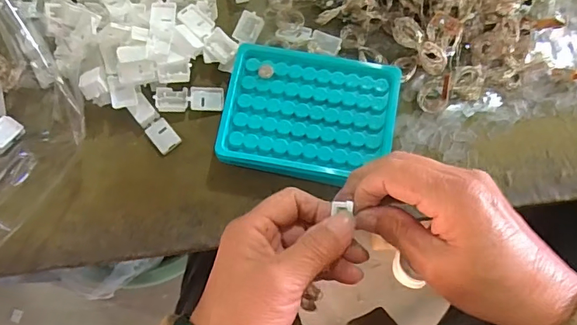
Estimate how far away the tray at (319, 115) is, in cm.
35.9
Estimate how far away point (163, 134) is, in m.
0.368
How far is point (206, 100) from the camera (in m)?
0.373
